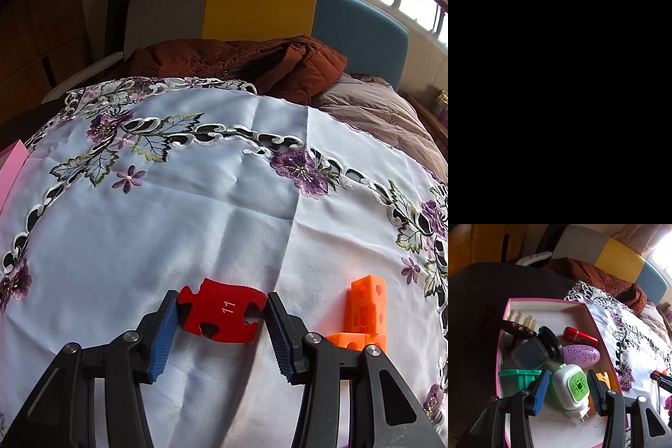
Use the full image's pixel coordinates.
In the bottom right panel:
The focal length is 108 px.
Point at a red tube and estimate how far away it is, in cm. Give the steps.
Pixel: (580, 338)
Opposite edges: (563, 332), (597, 341)
Apparent size = √((597 − 563)² + (341 − 332)²) = 35 px
True size ≈ 7.0 cm
Distance = focal length × true size ÷ apparent size = 108 × 7.0 ÷ 35 = 21.6 cm
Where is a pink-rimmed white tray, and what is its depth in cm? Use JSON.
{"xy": [544, 300], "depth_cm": 22.8}
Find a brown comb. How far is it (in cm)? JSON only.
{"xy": [519, 327], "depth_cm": 13.7}
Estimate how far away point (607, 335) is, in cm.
26.5
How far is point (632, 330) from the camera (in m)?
0.342
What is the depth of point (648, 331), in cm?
40.0
